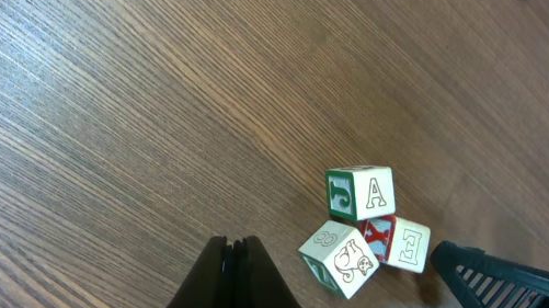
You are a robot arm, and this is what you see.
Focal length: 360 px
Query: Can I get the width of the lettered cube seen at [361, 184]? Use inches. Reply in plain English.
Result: The lettered cube seen at [361, 184] measures 1.6 in across.
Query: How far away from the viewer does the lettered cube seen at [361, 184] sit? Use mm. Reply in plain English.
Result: The distance from the camera to the lettered cube seen at [361, 184] is 215 mm.
